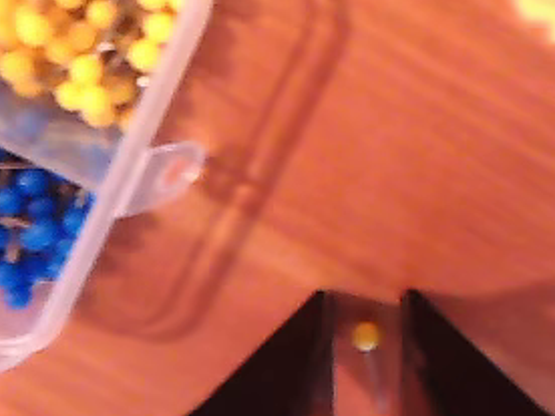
the point at x=177, y=7 vs the point at x=167, y=208 nearer camera: The point at x=177, y=7.
the point at x=517, y=33 vs the point at x=218, y=316 nearer camera: The point at x=517, y=33.
the point at x=314, y=5 distance to camera: 11.7 centimetres.
measured depth of the point at x=352, y=169: 12.6 centimetres.
estimated 3D distance, the point at x=314, y=5 to the point at x=389, y=260: 3.8 centimetres.
Euclidean the point at x=177, y=7–the point at x=167, y=208: 3.3 centimetres.
the point at x=389, y=260 distance from lens: 13.0 centimetres.
direct distance the point at x=352, y=169–the point at x=517, y=33: 2.9 centimetres.
